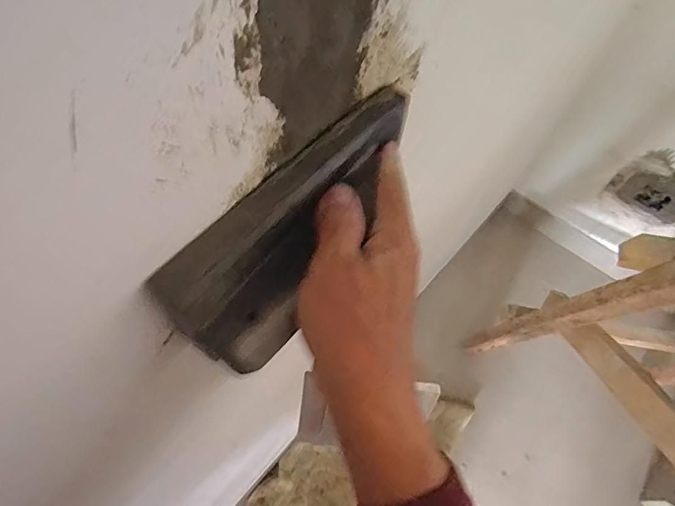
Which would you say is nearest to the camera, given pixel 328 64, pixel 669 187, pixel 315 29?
pixel 315 29

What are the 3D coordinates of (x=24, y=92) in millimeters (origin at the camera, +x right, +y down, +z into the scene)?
(-77, -39, 107)

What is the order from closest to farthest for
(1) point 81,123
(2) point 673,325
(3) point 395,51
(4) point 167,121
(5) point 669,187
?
(1) point 81,123 < (4) point 167,121 < (3) point 395,51 < (5) point 669,187 < (2) point 673,325

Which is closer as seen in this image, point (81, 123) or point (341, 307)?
point (81, 123)

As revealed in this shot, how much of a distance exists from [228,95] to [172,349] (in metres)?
0.166

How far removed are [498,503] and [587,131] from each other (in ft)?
3.363

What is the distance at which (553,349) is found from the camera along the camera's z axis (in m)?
1.359

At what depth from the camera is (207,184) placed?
20.3cm

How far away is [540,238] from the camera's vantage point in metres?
1.567

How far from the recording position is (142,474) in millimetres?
386

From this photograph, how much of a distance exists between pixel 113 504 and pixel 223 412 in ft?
0.418

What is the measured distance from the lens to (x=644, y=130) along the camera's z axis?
1.216 m

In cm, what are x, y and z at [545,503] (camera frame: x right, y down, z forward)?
(54.3, 66.1, 127.9)

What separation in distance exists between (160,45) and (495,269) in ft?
5.259

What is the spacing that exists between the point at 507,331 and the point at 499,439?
39.0 centimetres

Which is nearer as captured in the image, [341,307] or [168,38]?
[168,38]

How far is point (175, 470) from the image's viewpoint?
0.465m

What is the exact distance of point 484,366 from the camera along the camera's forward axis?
1437mm

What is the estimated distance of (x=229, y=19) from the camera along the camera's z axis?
0.157 metres

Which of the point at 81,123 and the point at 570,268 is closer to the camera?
the point at 81,123

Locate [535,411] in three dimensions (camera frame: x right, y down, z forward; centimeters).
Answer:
(54.0, 43.7, 133.9)

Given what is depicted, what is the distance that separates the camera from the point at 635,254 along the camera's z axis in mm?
746

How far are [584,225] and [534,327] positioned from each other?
1.913 ft
